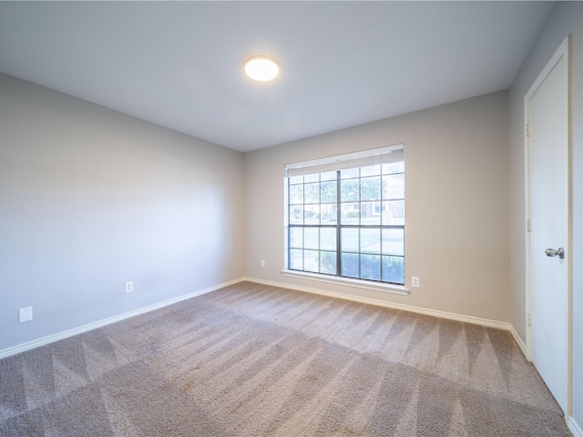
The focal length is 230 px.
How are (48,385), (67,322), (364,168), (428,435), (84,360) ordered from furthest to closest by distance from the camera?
1. (364,168)
2. (67,322)
3. (84,360)
4. (48,385)
5. (428,435)

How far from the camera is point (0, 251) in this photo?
75.3 inches

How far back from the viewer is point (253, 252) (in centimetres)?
429

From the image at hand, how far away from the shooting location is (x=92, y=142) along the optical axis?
2464 mm

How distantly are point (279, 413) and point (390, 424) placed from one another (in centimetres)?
64

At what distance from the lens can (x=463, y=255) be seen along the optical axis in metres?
2.60

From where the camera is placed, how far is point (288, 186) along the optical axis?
4.02m

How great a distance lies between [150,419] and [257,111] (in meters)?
2.88

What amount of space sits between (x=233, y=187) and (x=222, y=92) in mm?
1995

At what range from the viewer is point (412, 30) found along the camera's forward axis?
1624mm

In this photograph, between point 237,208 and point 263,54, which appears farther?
point 237,208

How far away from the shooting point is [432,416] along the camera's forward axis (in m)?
1.38

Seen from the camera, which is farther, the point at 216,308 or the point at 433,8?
the point at 216,308

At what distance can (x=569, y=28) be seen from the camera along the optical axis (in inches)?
52.5

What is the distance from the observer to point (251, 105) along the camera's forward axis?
2.63 metres

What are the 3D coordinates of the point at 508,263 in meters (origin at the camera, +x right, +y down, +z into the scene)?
(2.17, 0.45, 2.39)

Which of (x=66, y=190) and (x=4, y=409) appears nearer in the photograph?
(x=4, y=409)

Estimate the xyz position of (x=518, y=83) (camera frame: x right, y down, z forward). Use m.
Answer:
(2.00, -1.19, 2.11)

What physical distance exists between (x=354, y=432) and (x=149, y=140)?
11.6 ft

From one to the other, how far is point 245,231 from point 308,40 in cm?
327

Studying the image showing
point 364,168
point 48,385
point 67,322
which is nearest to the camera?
point 48,385

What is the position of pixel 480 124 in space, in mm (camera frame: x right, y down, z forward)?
(1988, -997, 2514)

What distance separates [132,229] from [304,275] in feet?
8.15
